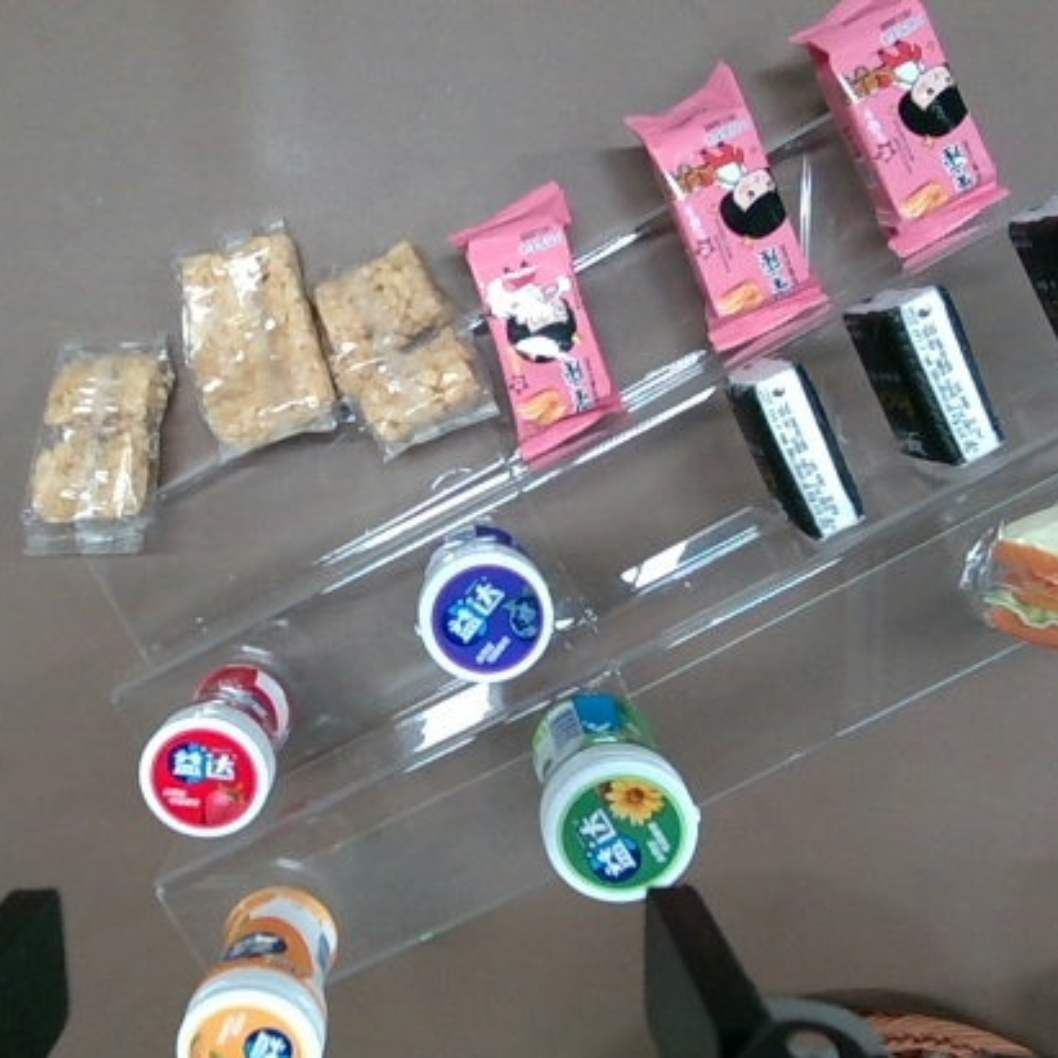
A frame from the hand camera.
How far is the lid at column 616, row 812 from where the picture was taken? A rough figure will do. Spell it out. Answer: Thirty-five centimetres
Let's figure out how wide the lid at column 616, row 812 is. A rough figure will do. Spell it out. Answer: Six centimetres
